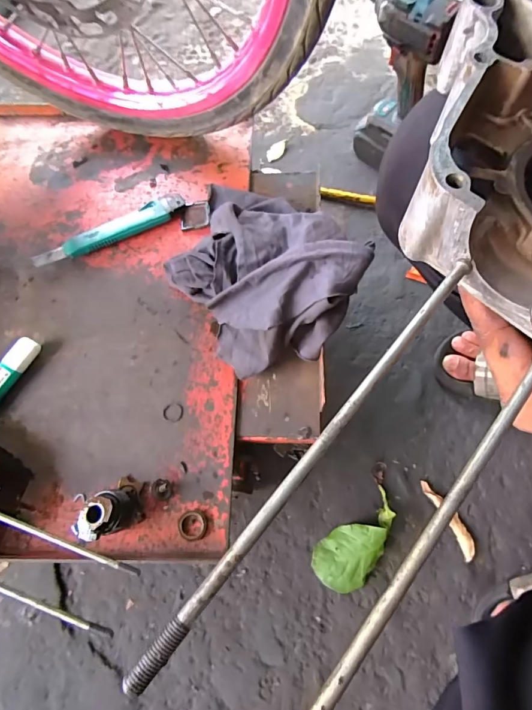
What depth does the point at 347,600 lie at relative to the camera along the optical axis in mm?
478

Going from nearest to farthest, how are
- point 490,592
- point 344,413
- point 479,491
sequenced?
point 344,413
point 490,592
point 479,491

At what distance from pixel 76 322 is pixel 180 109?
0.304 m

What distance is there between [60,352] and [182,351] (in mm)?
135

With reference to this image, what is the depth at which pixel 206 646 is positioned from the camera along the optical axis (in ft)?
1.547

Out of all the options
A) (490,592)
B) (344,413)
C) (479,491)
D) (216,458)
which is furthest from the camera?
(479,491)

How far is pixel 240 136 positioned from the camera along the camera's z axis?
574 mm

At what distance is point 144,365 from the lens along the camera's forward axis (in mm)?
438

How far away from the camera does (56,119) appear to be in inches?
24.03

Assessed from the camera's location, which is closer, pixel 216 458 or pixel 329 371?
pixel 216 458

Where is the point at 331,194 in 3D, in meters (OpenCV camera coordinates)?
(0.121, -0.290, 0.719)

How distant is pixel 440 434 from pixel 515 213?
1.436ft

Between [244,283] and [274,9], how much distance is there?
256 mm

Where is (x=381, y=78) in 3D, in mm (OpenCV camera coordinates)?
(248, -583, 842)

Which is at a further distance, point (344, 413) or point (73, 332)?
point (73, 332)

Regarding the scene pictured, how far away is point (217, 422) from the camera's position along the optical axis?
410mm

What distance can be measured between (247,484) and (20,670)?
13.33 inches

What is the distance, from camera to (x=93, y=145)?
0.582 meters

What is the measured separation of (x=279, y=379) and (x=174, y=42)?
0.932 m

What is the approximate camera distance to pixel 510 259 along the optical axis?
167mm

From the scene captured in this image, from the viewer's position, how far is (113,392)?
1.399 ft

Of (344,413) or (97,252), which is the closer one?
(344,413)

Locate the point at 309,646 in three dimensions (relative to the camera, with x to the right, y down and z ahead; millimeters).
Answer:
(54, 356, 463)
